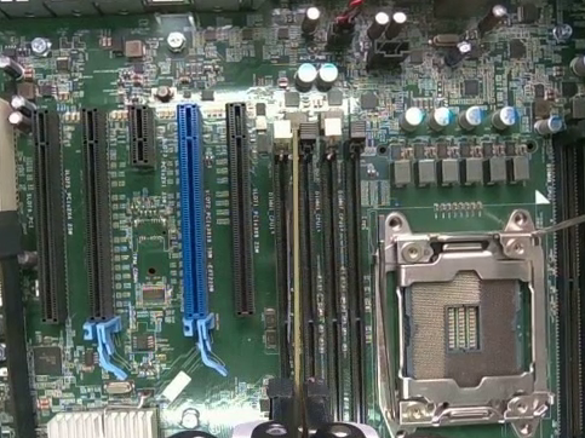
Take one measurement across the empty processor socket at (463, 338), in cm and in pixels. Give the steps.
Actual size ≈ 8.4 cm
Endpoints: (461, 232), (465, 423)
Size in pixels = √((465 − 461)² + (423 − 232)²) = 191 px
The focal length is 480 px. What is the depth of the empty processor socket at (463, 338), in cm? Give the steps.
Depth = focal length × actual size / size in pixels = 480 × 8.4 / 191 = 21.1 cm
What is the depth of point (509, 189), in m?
0.211
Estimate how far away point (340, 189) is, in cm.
20.8
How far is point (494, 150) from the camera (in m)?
0.211
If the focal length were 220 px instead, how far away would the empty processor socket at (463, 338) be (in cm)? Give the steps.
Depth = focal length × actual size / size in pixels = 220 × 8.4 / 191 = 9.7 cm
